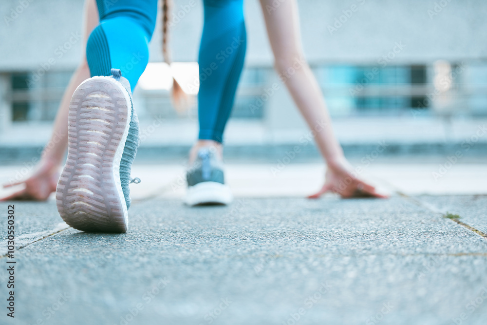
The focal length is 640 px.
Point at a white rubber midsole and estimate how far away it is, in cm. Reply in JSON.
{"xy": [208, 194], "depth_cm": 122.1}
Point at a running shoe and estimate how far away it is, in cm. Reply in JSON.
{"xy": [98, 155], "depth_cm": 90.7}
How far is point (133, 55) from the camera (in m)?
0.997
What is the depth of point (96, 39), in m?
0.991
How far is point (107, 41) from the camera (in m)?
0.981
